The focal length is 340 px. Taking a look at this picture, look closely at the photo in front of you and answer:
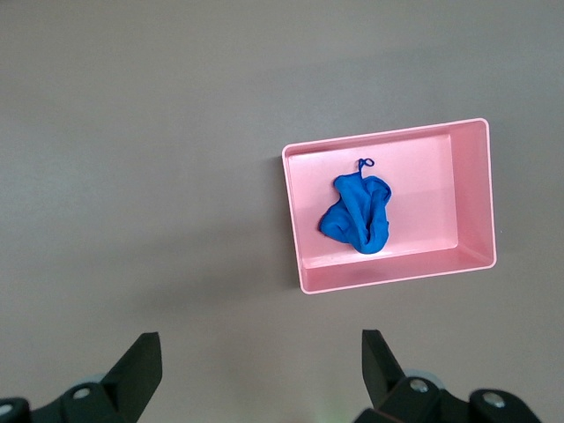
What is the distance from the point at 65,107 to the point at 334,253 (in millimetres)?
553

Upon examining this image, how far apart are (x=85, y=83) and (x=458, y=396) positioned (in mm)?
934

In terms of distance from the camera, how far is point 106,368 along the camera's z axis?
0.675 metres

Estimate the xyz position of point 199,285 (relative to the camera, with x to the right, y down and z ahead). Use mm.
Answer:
(-162, 138, 651)

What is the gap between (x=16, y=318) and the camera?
659 millimetres

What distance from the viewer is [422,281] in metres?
0.653

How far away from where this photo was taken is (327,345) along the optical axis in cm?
67.1

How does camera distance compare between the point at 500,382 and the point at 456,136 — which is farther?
the point at 500,382

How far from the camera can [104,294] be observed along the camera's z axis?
65.3 centimetres

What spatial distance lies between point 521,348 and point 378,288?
1.045 ft

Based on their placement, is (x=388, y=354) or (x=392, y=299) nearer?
(x=388, y=354)

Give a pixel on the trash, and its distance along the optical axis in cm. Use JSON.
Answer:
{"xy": [356, 215], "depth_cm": 57.2}

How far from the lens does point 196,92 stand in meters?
0.600

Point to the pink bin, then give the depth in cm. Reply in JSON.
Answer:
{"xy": [388, 278], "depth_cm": 56.9}

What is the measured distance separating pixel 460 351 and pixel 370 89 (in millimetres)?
538

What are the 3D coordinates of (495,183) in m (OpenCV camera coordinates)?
(0.392, -0.054, 0.626)

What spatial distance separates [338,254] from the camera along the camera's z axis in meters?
0.644

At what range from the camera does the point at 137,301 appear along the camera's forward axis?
0.656 m

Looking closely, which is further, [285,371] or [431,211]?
[285,371]
